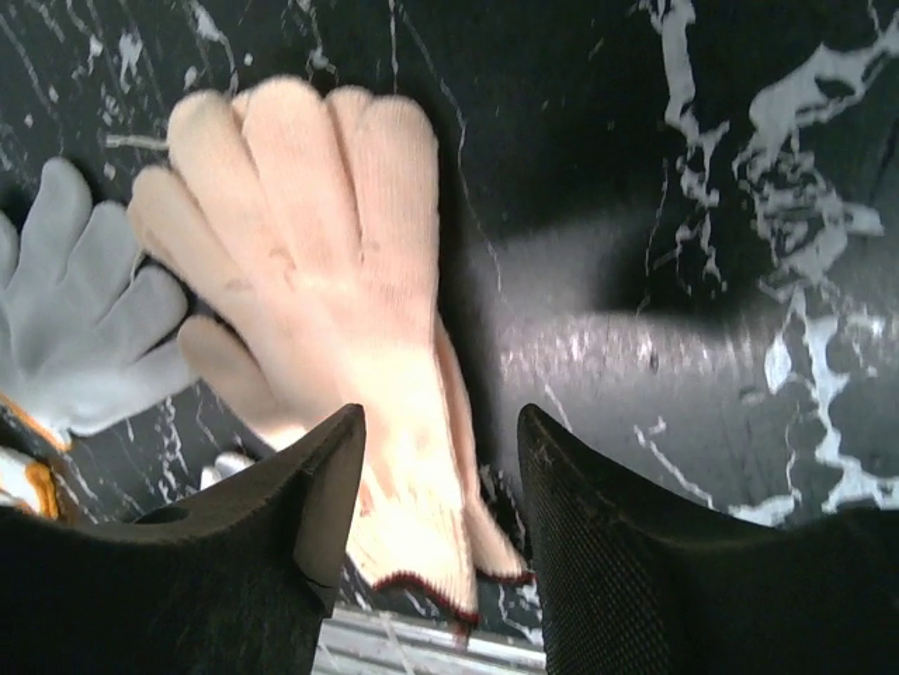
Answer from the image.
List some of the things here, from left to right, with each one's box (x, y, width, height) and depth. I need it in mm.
- gray glove: [0, 158, 195, 292]; 300 mm
- white orange glove: [0, 447, 59, 72]; 435 mm
- white orange glove: [129, 79, 347, 536]; 181 mm

